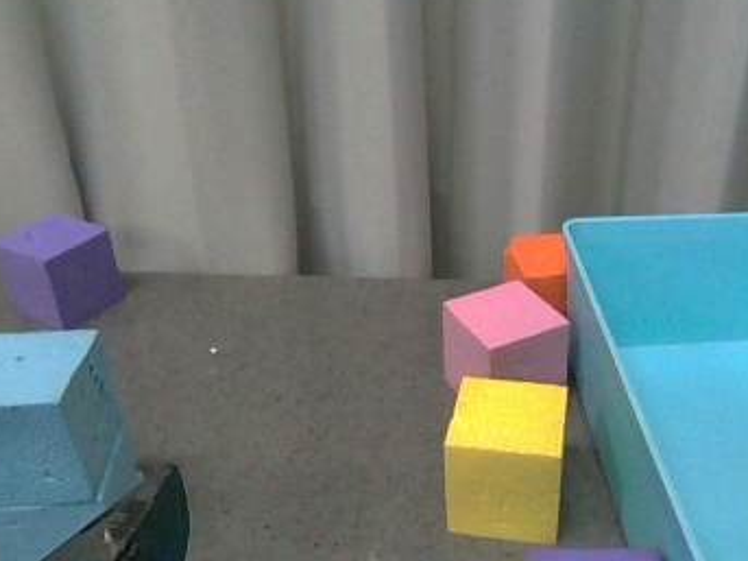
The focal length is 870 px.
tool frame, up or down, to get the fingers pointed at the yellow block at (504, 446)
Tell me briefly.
Go down.
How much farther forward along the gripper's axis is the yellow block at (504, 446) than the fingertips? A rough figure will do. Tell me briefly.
26 centimeters more.
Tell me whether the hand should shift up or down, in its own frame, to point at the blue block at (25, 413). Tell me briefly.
It's down in the gripper's frame.
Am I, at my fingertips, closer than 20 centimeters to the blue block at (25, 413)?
No.
